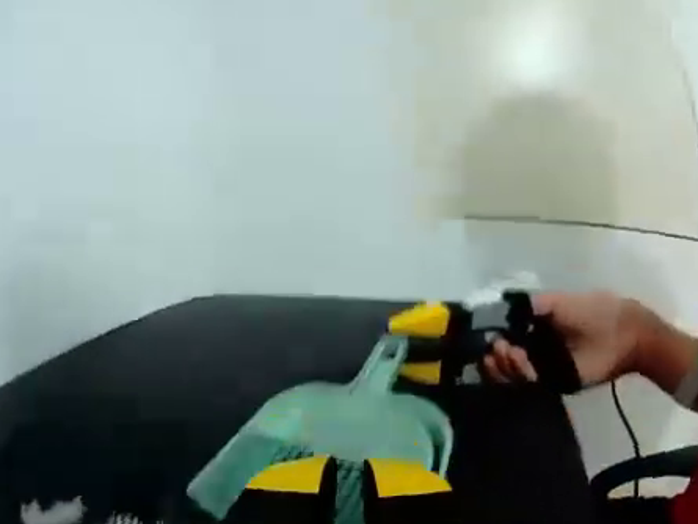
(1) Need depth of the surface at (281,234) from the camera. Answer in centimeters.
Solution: 66.7
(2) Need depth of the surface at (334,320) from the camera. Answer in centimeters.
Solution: 50.9
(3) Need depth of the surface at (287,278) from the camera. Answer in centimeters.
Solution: 68.1
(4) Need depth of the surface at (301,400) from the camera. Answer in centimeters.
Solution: 22.6
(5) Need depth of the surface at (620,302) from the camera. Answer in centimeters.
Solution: 22.4
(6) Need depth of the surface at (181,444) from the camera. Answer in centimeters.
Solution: 21.4
